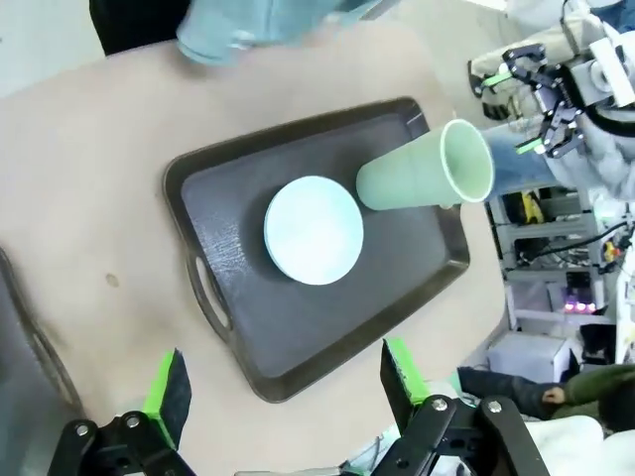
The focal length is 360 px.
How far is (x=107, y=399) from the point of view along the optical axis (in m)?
0.309

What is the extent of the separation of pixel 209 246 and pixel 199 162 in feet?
0.292

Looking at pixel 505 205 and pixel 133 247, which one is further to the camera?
pixel 505 205

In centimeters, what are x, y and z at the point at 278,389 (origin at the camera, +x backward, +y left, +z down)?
(-38.3, 3.5, 16.2)

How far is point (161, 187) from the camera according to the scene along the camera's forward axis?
350 mm

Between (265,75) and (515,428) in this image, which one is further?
(265,75)

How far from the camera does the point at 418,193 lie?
0.372 meters

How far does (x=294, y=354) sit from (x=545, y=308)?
266.1cm

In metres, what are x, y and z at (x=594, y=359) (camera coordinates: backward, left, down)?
(-1.957, -2.097, 0.838)

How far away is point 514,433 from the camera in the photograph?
0.263 ft

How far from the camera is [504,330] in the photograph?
2118mm

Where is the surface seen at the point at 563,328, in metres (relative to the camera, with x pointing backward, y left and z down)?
(-2.233, -1.943, 0.637)

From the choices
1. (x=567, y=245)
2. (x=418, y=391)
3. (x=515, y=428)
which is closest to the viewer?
(x=515, y=428)

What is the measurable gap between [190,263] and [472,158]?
322 mm

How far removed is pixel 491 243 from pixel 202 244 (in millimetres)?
524

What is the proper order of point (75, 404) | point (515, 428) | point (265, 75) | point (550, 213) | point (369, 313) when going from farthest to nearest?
point (550, 213)
point (369, 313)
point (265, 75)
point (75, 404)
point (515, 428)

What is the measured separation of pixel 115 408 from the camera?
31.3 cm

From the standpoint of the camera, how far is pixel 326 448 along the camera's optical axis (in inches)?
17.10

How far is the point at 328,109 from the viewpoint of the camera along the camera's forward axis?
1.495 ft

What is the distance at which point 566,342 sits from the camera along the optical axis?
171.5 centimetres

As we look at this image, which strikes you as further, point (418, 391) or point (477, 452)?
point (418, 391)

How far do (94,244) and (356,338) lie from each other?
323mm

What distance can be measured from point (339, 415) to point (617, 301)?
1956mm
